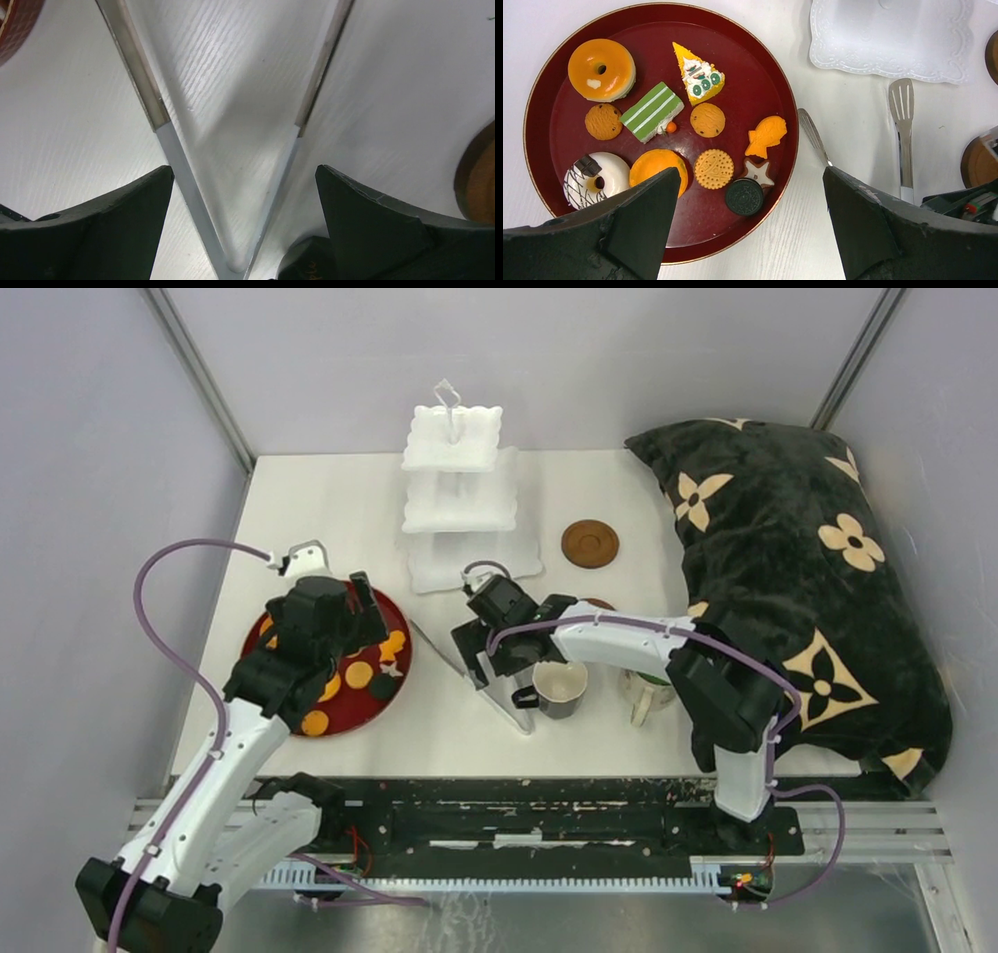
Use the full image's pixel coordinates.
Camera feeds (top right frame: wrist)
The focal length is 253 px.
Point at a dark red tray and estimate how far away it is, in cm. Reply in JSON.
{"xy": [777, 93], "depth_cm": 33.1}
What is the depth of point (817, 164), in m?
0.33
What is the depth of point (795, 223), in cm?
32.4
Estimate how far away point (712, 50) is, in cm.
32.2
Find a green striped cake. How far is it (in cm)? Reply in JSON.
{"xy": [652, 112], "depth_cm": 27.8}
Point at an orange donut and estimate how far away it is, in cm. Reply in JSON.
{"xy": [601, 69], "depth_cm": 28.1}
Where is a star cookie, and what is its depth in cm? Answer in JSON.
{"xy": [757, 172], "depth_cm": 30.6}
